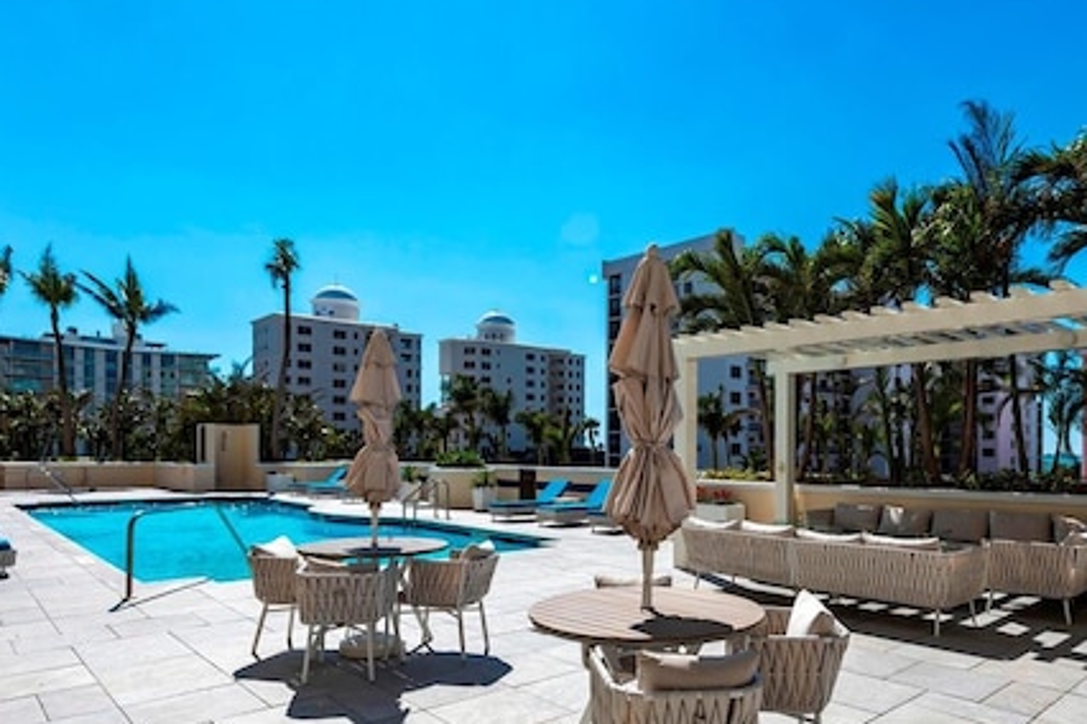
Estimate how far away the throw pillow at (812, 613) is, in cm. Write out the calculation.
Endpoints: (786, 627), (840, 627)
Real span ≈ 25.0 cm
Span in pixels = 840 - 786 = 54 px
Focal length ≈ 750 px
Depth = focal length * real span / span in pixels = 750 * 25.0 / 54 = 347.2 cm
